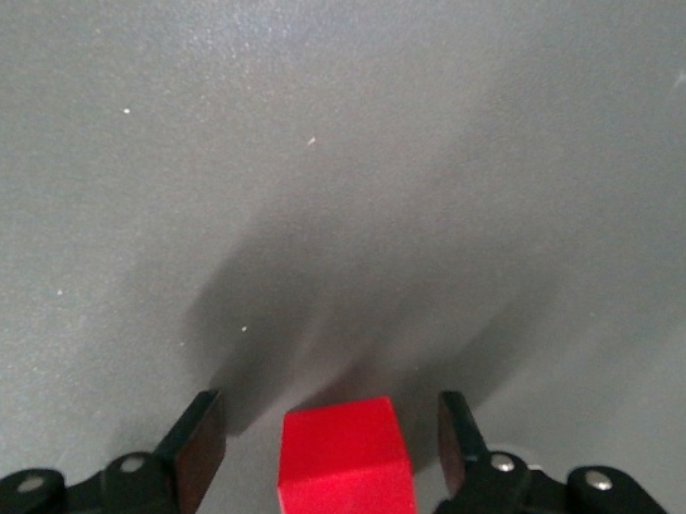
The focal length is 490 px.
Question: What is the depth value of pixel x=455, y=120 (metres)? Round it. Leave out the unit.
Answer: 0.14

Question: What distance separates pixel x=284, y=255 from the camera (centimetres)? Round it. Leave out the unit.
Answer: 14

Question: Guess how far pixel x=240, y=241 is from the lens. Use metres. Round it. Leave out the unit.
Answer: 0.14

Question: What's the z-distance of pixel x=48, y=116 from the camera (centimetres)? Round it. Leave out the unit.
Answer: 13

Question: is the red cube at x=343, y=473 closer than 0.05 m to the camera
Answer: no

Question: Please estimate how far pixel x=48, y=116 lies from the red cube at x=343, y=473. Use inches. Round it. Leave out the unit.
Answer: 5

